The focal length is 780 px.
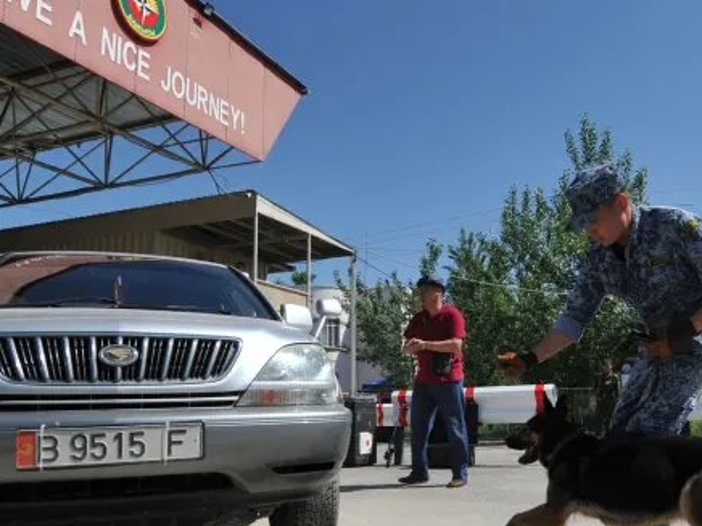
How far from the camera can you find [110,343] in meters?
2.83

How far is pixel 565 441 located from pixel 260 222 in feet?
50.1

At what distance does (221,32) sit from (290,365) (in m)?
11.8

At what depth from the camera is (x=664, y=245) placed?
3.12 m

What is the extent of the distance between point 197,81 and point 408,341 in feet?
28.3

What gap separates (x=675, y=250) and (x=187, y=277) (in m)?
2.46

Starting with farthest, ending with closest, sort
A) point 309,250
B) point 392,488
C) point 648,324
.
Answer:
1. point 309,250
2. point 392,488
3. point 648,324

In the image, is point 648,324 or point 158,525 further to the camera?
point 648,324

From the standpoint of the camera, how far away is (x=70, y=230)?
18614 mm

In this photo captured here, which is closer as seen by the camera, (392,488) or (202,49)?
(392,488)

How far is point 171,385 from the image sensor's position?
9.24 feet

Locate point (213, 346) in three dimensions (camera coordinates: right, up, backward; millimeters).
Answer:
(-525, -321, -2990)

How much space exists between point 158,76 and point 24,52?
214cm

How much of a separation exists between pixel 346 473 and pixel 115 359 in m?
5.14

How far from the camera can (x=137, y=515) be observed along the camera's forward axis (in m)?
2.67

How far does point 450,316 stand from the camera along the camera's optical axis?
639cm

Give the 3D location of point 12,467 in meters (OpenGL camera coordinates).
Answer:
(-1.09, -0.66, -2.52)

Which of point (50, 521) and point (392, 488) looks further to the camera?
point (392, 488)

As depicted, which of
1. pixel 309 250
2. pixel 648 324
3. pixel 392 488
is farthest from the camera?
pixel 309 250

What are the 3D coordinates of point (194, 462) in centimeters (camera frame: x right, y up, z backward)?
(-54, -69, -271)

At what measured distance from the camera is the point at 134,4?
12.0 m

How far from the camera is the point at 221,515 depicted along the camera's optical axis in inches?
111

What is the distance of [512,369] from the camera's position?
3417 millimetres
